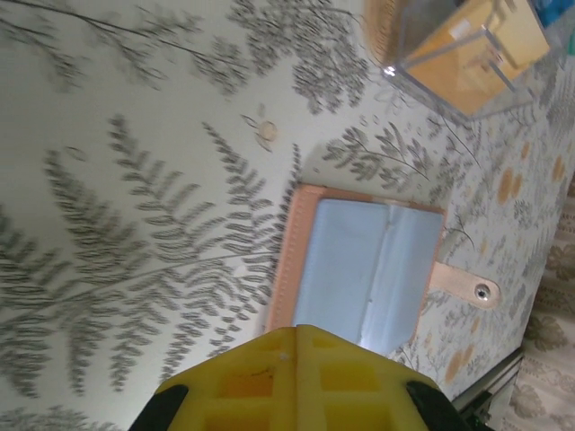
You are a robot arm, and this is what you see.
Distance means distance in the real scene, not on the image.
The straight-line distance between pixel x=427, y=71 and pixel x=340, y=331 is 0.15 metres.
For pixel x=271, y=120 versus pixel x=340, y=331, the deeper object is pixel x=340, y=331.
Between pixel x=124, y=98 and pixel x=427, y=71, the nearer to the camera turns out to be pixel x=124, y=98.
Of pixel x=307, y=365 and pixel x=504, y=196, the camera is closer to pixel x=307, y=365.
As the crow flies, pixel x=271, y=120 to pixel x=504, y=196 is 0.32 metres.
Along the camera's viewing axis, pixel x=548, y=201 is 0.51 metres out.
